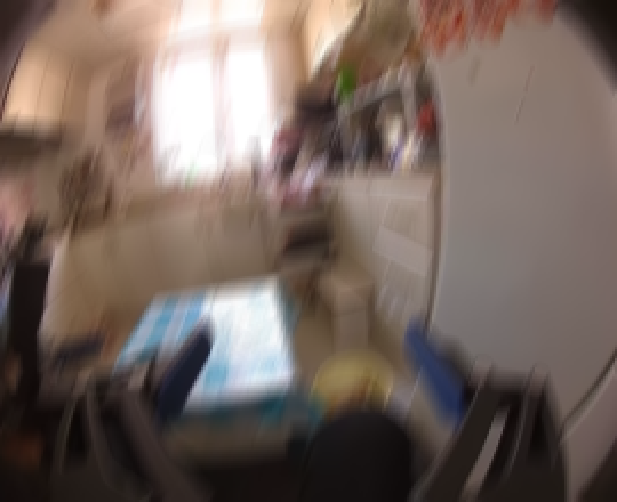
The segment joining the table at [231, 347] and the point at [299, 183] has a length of 1.00 m.
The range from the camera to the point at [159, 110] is 1.47 m.
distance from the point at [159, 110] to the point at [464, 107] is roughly 2.24 m
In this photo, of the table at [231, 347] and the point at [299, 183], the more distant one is the point at [299, 183].
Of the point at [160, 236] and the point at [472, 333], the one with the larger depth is the point at [160, 236].
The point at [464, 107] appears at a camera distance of 0.25 m.
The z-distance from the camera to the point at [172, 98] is 1.49 m.
